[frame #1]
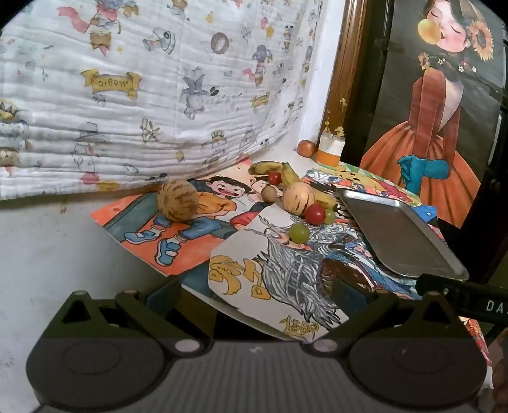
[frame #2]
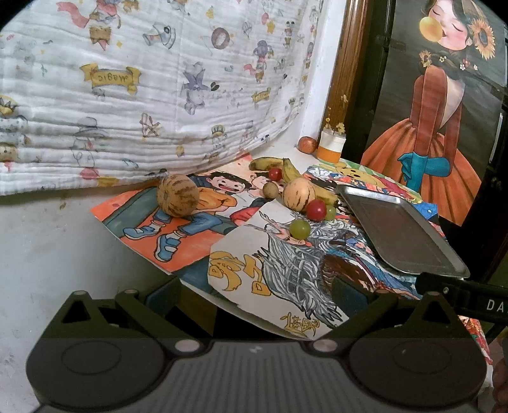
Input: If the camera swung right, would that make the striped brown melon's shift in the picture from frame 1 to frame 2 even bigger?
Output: Yes.
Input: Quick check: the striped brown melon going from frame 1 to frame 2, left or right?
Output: Left.
